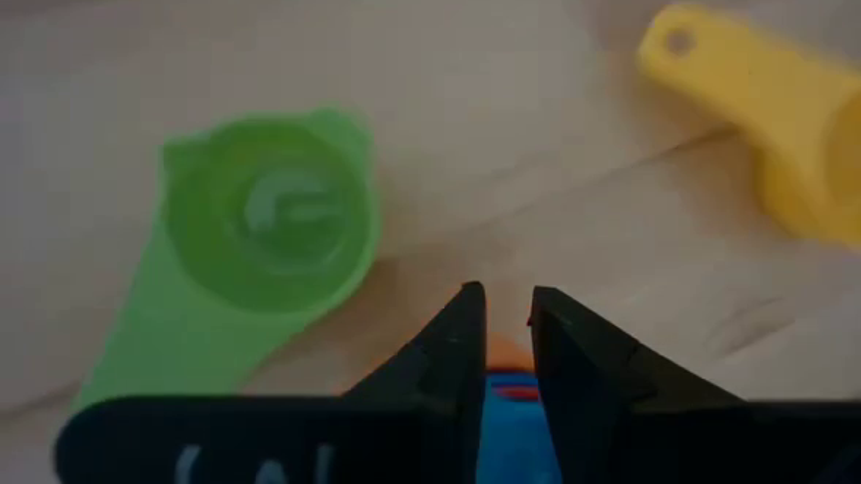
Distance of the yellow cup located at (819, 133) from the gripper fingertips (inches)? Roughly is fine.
6 inches
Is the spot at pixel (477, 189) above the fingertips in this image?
Yes
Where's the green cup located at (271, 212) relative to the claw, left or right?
Left
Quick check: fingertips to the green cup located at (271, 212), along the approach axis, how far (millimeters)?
40 millimeters
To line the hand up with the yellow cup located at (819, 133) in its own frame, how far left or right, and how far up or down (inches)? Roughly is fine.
Right by 5 inches, up by 1 inch
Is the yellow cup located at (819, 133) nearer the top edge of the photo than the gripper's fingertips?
Yes
